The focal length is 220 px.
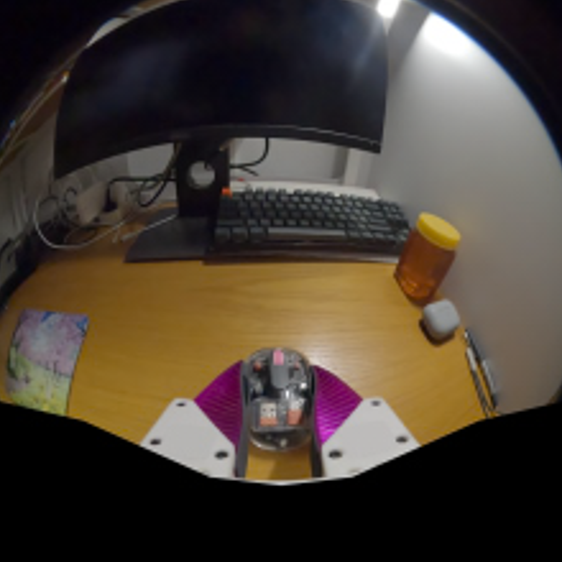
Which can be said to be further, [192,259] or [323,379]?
[192,259]

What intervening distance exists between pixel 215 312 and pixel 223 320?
0.050 feet

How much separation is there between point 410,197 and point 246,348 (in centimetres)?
41.3

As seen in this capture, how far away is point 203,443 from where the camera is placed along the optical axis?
6.6 cm

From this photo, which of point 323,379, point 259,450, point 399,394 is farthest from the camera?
point 399,394

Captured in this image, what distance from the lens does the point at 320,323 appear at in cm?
25.9

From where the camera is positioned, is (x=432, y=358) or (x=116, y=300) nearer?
(x=432, y=358)

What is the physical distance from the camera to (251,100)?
211 mm

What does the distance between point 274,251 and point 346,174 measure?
31.5 cm

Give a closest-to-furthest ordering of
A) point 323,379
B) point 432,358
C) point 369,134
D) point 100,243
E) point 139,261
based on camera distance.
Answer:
point 323,379 → point 432,358 → point 369,134 → point 139,261 → point 100,243

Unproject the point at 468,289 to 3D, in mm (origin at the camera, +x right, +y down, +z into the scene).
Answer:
(288, 13, 249)

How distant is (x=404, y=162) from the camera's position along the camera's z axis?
366 mm

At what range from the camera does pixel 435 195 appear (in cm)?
30.2

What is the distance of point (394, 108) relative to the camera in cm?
33.5

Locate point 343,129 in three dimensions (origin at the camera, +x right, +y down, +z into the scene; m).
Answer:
(0.086, -0.209, 0.245)

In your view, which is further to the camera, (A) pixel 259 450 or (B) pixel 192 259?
(B) pixel 192 259

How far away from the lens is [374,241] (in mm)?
340

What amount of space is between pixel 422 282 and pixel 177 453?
0.339 meters

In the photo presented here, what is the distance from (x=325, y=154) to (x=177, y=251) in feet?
1.447

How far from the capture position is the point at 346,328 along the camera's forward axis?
256 millimetres

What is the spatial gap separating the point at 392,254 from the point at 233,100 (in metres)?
0.347

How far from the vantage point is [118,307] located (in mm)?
242

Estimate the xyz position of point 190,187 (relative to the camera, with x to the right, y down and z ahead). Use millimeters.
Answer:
(-168, -173, 364)
